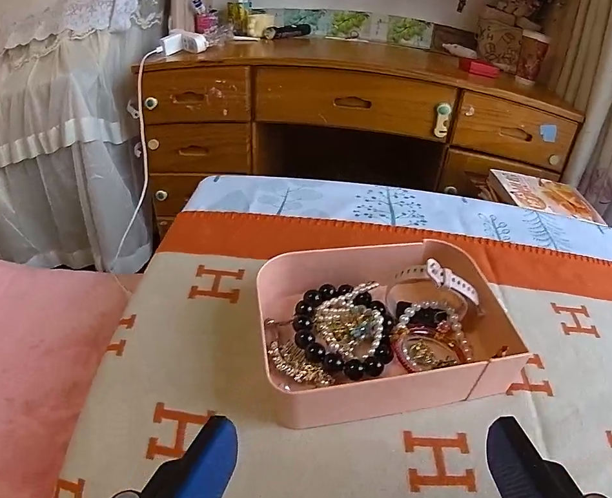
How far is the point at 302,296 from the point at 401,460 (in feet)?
0.518

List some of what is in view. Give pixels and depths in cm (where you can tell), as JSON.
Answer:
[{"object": "wooden desk", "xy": [360, 108], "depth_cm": 93.0}, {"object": "black bead bracelet", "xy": [341, 363]}, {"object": "pink tray", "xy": [360, 408], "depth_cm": 23.6}]

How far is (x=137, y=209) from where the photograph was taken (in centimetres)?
117.9

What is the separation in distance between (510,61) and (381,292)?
3.740 ft

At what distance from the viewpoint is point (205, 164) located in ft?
3.556

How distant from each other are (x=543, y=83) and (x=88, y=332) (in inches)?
51.19

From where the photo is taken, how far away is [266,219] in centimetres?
43.1

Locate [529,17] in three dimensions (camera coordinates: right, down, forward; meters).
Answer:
(0.698, -0.825, 1.021)

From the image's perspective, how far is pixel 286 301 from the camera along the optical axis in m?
0.326

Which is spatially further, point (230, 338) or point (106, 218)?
point (106, 218)

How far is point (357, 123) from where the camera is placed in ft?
3.132

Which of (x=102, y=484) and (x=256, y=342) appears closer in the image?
(x=102, y=484)

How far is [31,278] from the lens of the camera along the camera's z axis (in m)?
0.561

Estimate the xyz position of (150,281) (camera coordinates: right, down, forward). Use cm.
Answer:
(-14.7, 2.6, 35.3)

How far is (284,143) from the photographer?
1238 mm

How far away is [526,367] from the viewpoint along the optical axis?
0.912ft

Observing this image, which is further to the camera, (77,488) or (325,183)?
(325,183)

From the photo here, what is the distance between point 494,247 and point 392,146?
87.6 cm
